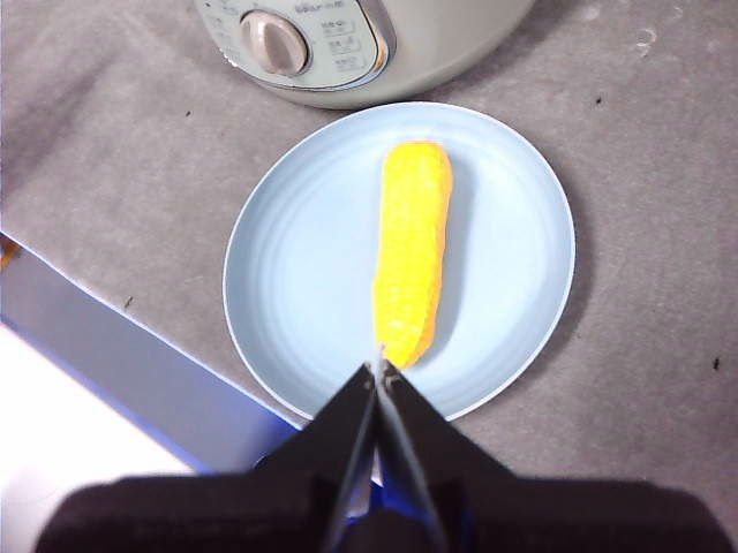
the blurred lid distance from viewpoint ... no blurred lid in view
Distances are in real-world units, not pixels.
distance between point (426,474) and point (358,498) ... 2.6 cm
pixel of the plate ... (287,265)
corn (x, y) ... (413,250)
